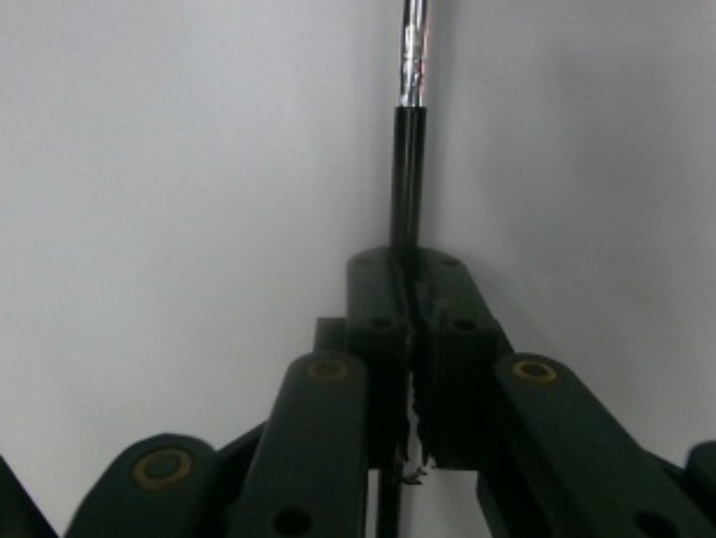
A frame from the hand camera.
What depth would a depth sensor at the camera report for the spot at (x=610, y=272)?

around 12.7 cm

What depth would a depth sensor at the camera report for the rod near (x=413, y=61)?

around 10.3 cm

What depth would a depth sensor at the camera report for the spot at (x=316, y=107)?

around 11.9 cm

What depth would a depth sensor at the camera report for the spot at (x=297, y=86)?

around 11.8 cm

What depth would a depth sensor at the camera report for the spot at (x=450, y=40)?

around 11.3 cm

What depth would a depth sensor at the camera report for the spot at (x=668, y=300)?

around 12.8 cm

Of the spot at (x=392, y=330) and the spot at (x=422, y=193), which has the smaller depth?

the spot at (x=392, y=330)

